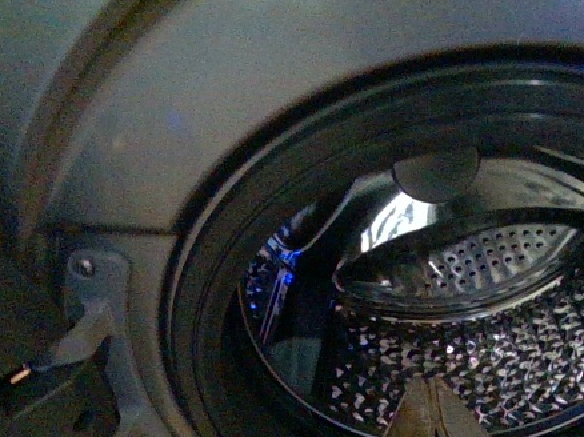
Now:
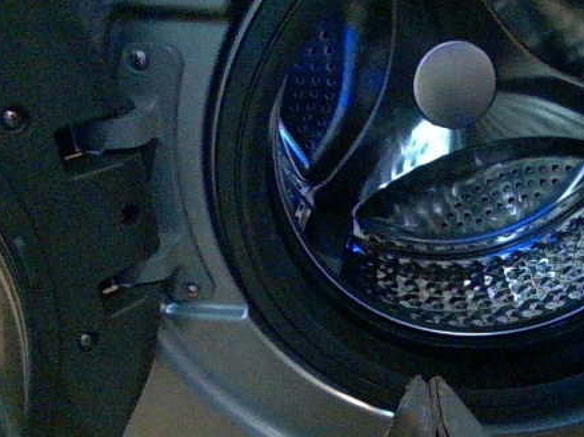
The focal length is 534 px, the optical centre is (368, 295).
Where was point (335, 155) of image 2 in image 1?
[316, 223]
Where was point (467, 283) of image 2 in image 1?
[450, 349]
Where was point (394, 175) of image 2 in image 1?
[375, 240]
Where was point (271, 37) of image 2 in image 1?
[221, 248]
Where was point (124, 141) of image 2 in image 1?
[74, 352]
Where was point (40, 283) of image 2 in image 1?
out of view
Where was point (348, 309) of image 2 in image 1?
[321, 436]
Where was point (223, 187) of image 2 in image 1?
[181, 370]
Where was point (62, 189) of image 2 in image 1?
[5, 432]
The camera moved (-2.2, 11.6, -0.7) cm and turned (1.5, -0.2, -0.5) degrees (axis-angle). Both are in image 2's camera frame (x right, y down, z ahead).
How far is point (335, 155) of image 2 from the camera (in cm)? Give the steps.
In image 1: (316, 223)
Lens distortion: small
With the camera's turn undone = (316, 223) rotated by (-1.5, 0.2, 0.5) degrees = (319, 237)
Shift in y = 237 - 155 = 82 px
Pixels from centre = 237 - 295 = -58 px
Depth = (focal length * move down - pixels from centre * move ahead) / shift = (534 * 11.6 - (-58) * (-0.7)) / 82 = (6194.4 - 40.6) / 82 = 6153.8 / 82 = 75.0 cm
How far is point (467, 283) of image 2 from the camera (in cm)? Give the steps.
In image 1: (450, 349)
Lens distortion: small
With the camera's turn undone = (450, 349) rotated by (-1.5, 0.2, 0.5) degrees = (452, 364)
Shift in y = 364 - 283 = 81 px
Pixels from centre = 364 - 295 = 69 px
Depth = (focal length * move down - pixels from centre * move ahead) / shift = (534 * 11.6 - 69 * (-0.7)) / 81 = (6194.4 - (-48.3)) / 81 = 6242.7 / 81 = 77.1 cm
